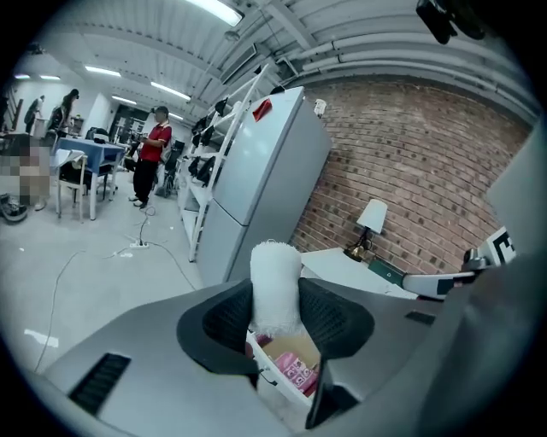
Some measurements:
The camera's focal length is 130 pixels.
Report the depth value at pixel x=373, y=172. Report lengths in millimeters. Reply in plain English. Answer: From the lens, pixel x=373, y=172 is about 811 mm away.
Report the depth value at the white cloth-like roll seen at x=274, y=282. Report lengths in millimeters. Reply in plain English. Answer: From the lens, the white cloth-like roll seen at x=274, y=282 is about 84 mm away.
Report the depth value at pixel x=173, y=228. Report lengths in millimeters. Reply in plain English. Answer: From the lens, pixel x=173, y=228 is about 1547 mm away.
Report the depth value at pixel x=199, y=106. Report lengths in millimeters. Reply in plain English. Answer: From the lens, pixel x=199, y=106 is about 2902 mm away.
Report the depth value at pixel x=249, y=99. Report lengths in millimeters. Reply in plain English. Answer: From the lens, pixel x=249, y=99 is about 865 mm away.
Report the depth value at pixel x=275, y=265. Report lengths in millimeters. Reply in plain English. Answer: From the lens, pixel x=275, y=265 is about 90 mm away.
